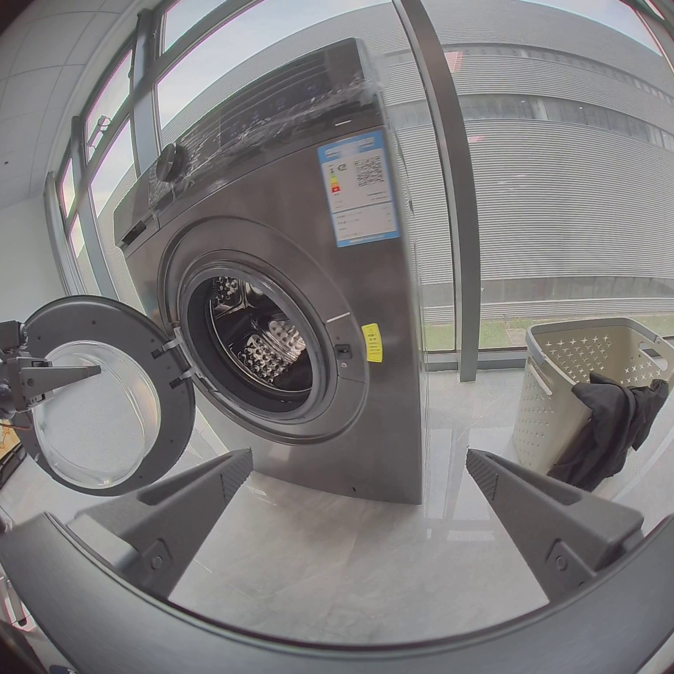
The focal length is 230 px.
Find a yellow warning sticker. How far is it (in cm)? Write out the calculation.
Position in the image: (371, 331)
Edge pixels: (369, 323), (376, 362)
Span in pixels = √((376 - 369)² + (362 - 323)²) = 40 px
Physical span ≈ 5.2 cm
Depth = focal length × physical span / span in pixels = 230 × 5.2 / 40 = 29.9 cm
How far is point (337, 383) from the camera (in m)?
0.349
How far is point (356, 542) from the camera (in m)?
0.429
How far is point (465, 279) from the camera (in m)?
0.686
